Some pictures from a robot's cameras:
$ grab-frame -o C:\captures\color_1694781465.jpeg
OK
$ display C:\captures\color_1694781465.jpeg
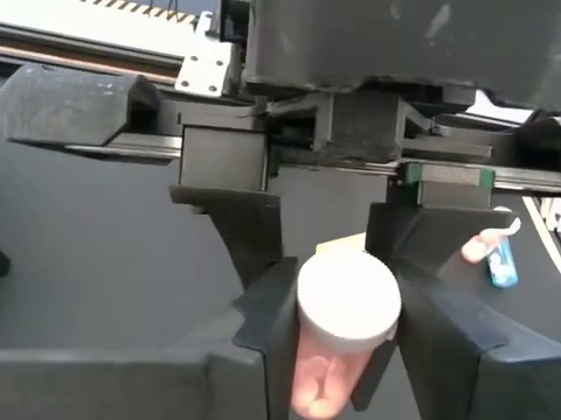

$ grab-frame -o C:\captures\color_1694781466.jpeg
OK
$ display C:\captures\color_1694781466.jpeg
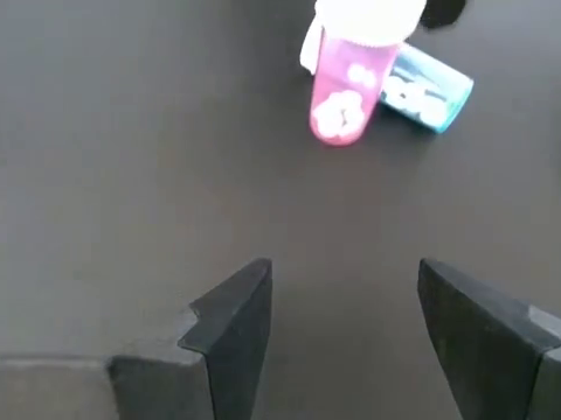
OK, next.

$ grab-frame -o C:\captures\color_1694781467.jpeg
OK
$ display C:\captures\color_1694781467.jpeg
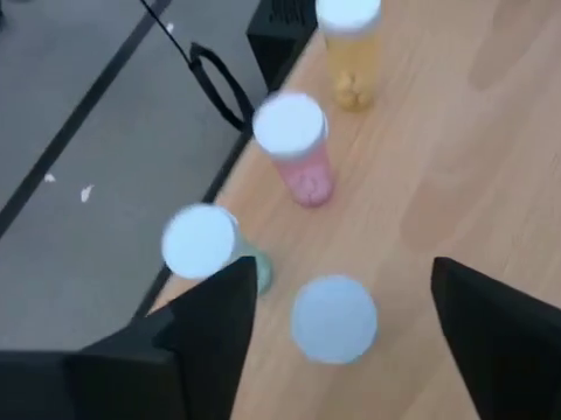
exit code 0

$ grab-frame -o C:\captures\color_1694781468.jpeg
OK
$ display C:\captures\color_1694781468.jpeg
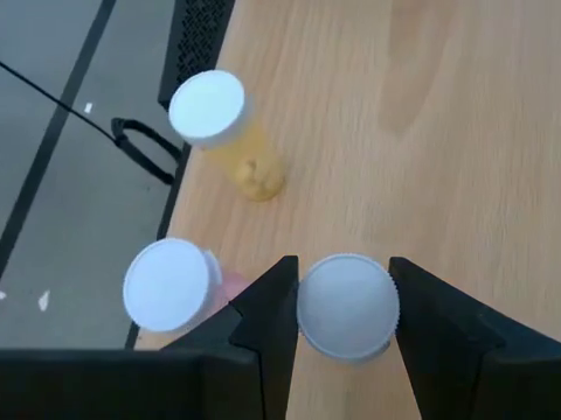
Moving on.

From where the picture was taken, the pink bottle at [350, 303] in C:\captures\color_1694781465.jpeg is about 0.09m away.
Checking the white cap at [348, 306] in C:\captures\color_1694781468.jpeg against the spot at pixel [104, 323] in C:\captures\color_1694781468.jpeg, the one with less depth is the white cap at [348, 306] in C:\captures\color_1694781468.jpeg.
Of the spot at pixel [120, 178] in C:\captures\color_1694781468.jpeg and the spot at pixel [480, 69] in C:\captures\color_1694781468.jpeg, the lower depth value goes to the spot at pixel [480, 69] in C:\captures\color_1694781468.jpeg.
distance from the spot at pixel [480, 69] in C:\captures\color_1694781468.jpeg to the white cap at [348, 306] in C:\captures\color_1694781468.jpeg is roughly 0.14m
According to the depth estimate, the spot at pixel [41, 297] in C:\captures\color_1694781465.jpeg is 0.29m from the camera.
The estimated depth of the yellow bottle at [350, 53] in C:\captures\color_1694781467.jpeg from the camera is 0.16m.
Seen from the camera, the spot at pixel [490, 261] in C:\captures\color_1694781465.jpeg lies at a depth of 0.36m.
